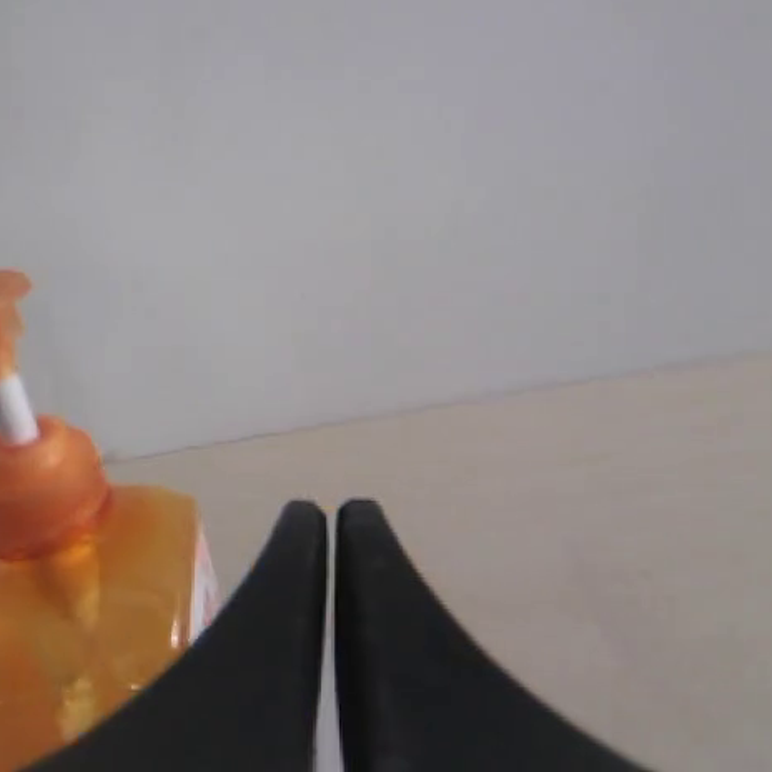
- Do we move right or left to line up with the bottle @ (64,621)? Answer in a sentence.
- Relative to my fingers, the bottle @ (64,621) is on my left.
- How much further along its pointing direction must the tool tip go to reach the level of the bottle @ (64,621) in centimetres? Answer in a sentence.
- Along where the gripper points, the separation between its tips and the bottle @ (64,621) is 8.4cm.
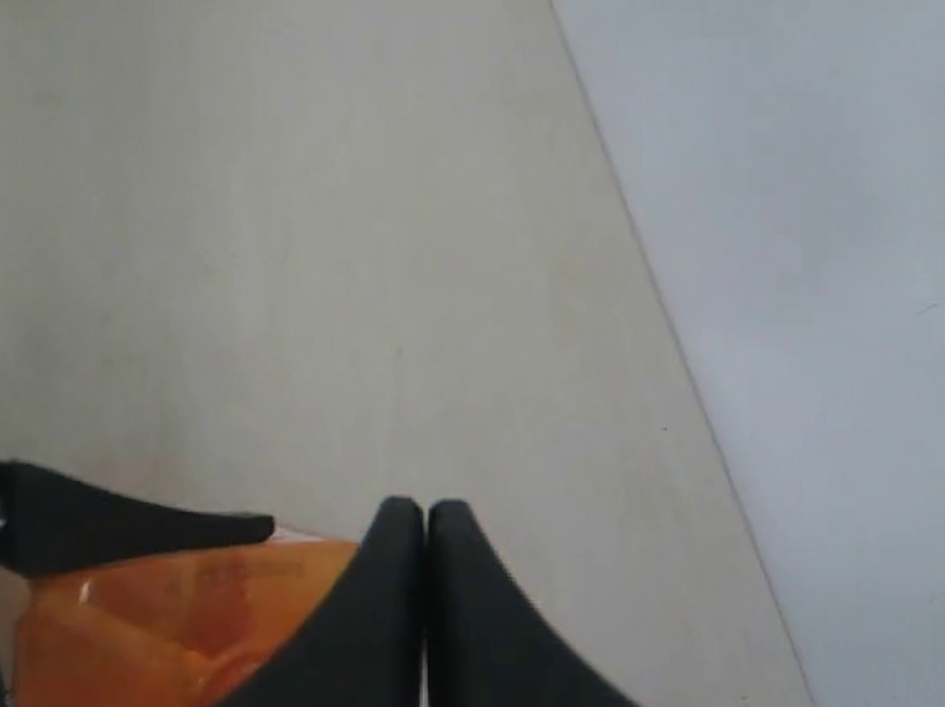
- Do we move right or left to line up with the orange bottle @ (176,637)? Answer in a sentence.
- Relative to my fingers, the orange bottle @ (176,637) is on my left.
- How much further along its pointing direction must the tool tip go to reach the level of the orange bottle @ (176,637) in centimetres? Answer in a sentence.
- Along where the gripper points, the separation between its tips and the orange bottle @ (176,637) is 3.2cm.
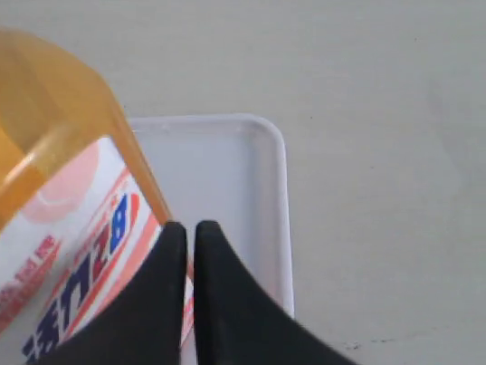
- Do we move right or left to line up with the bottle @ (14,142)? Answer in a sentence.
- Relative to my fingers, the bottle @ (14,142) is on my left.
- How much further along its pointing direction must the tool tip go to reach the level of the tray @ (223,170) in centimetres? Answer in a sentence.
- Along where the gripper points, the separation between its tips and the tray @ (223,170) is 19.8cm.
